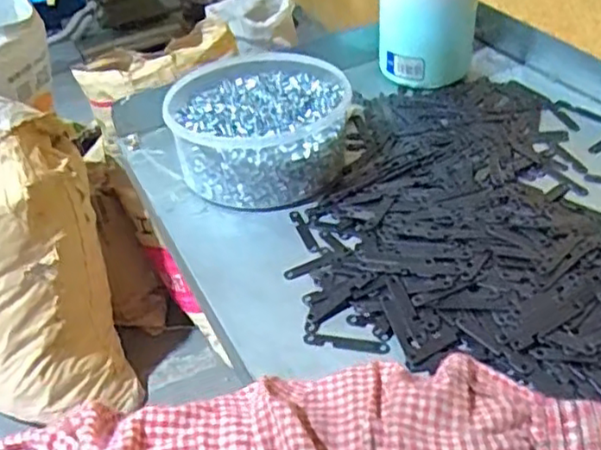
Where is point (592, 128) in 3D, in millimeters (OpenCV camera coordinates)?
(251, -83, 588)

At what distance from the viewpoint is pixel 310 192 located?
0.537m

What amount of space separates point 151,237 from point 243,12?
111.4 cm

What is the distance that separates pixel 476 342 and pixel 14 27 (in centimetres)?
132.6

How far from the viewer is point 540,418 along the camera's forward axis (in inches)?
11.36

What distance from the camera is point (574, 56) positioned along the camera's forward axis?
648 millimetres

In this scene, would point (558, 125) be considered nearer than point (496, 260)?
No

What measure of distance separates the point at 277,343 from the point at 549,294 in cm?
17.0

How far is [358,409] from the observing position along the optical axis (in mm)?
303

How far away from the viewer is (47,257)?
3.935 feet

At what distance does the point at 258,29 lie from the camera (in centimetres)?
240.6

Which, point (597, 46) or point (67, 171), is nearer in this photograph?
point (67, 171)

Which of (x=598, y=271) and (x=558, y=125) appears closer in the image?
(x=598, y=271)

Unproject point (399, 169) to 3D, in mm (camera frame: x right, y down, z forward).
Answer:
(80, -45, 549)

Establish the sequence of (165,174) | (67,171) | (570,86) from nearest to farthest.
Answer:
(165,174) → (570,86) → (67,171)

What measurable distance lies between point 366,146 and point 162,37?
2.224 meters

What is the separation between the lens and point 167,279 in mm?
1524

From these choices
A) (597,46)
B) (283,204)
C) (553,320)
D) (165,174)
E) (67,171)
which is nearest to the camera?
(553,320)

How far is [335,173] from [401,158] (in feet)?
0.196

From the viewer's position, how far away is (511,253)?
1.473 ft

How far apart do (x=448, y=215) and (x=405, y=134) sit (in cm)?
13.2

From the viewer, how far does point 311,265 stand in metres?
0.471

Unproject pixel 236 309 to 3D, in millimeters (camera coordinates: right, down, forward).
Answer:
(-43, 57, 454)
